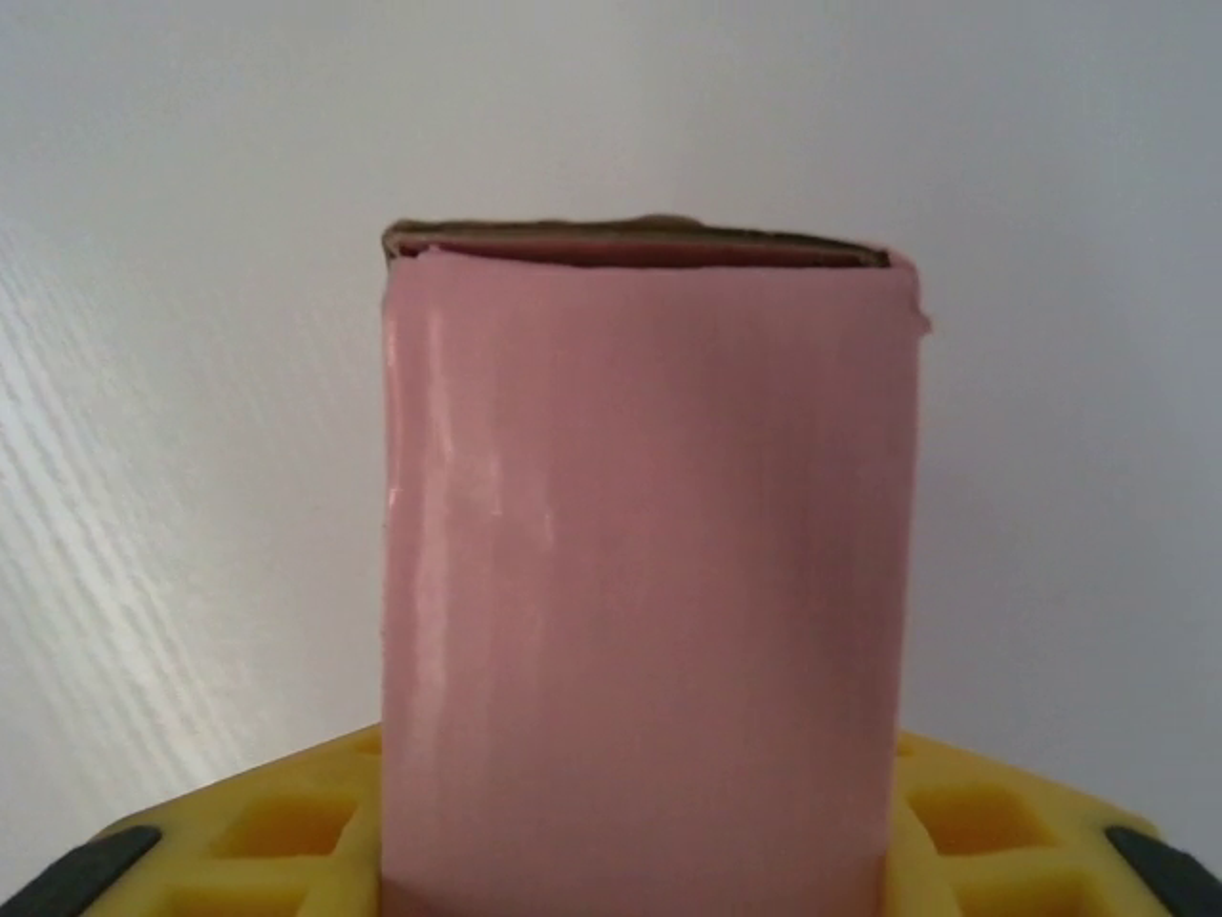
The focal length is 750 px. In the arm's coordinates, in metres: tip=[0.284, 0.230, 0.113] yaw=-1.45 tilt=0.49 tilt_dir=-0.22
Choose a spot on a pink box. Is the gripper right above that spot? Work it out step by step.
Pink box: pixel (652, 419)
Going straight down, the gripper lands at: (622, 741)
Gap right in the image ≈ -0.003 m
Gap up in the image ≈ 0.039 m
Image right, in the arm's axes = (cos(yaw), sin(yaw)) = (cos(-1.45), sin(-1.45)) = (0.121, -0.993)
Image up, in the arm's axes = (-sin(yaw), cos(yaw)) = (0.993, 0.121)
Move = gap right × image right + gap up × image up = -0.003 × (0.121, -0.993) + 0.039 × (0.993, 0.121) = (0.038, 0.008) m
Target = tip + move = (0.284, 0.230) + (0.038, 0.008) = (0.322, 0.238) m
Distance to move = √(0.038² + 0.008²) = 0.039 m
Lined up (within 0.02 m)? 0.039 ≥ 0.02, so no
